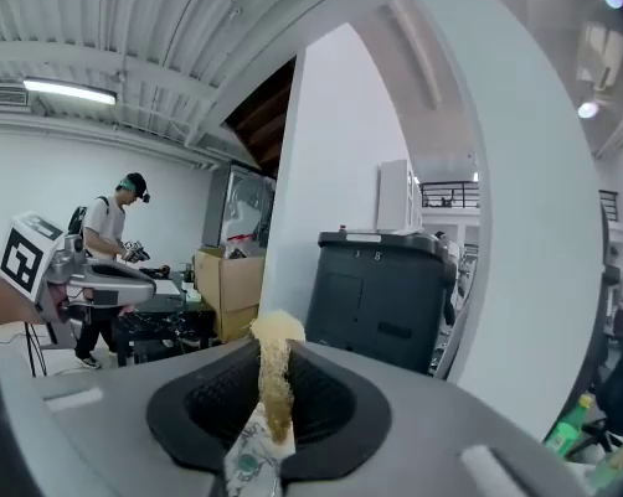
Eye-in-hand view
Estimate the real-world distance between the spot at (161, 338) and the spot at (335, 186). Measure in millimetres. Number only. 1352
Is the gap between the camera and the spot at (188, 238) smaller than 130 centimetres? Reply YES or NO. NO
